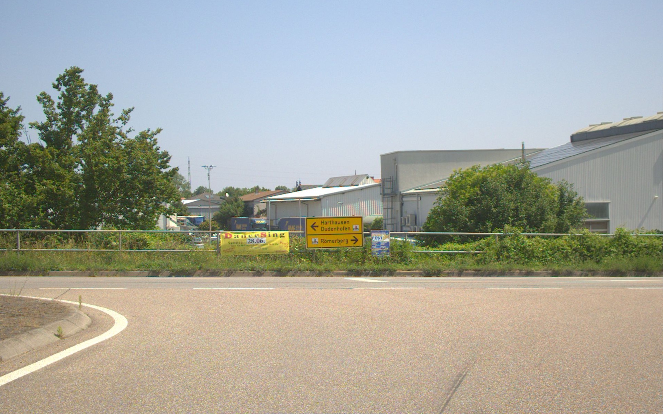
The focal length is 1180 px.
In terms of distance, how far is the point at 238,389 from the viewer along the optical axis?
9.58 metres

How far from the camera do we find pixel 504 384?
9657 millimetres

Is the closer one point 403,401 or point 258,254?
point 403,401

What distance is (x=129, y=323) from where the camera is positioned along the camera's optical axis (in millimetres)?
15152

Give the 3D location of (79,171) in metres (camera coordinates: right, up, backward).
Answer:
(-8.07, 1.01, -38.23)

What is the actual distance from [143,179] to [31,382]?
29.7 metres

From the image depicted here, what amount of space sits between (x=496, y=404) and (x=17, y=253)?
29.1 metres

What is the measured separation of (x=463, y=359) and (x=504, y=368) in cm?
70

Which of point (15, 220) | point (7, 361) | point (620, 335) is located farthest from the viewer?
point (15, 220)

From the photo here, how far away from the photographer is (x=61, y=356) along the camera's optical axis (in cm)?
1159

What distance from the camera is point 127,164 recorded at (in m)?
37.6

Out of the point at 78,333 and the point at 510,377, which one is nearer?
the point at 510,377

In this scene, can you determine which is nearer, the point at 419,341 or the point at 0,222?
the point at 419,341

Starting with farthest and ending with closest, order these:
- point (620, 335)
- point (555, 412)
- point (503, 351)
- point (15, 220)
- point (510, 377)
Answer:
1. point (15, 220)
2. point (620, 335)
3. point (503, 351)
4. point (510, 377)
5. point (555, 412)

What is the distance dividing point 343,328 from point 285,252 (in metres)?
22.5

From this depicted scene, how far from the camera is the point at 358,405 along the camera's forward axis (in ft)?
28.6

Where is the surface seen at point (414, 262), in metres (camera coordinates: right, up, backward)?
(2.67, -1.85, -37.27)

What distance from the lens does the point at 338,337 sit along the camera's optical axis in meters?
13.4

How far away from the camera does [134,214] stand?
131 ft

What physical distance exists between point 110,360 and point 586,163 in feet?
211

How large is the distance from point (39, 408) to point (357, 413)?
233 centimetres

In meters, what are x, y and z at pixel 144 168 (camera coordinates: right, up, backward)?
(-6.22, 1.14, -39.75)

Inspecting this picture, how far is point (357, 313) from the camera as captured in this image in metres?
17.0
